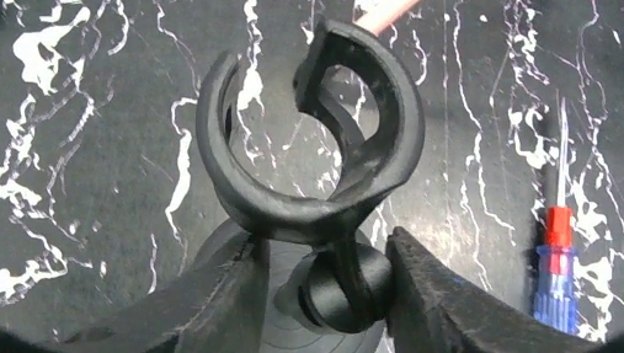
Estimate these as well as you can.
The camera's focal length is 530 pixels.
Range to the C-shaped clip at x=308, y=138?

Seen from the camera, the C-shaped clip at x=308, y=138 lies at a depth of 32.7 cm.

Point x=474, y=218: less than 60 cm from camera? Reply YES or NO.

YES.

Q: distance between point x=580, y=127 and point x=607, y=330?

Straight-line distance, point x=580, y=127 to point x=607, y=330: 13.3 cm.

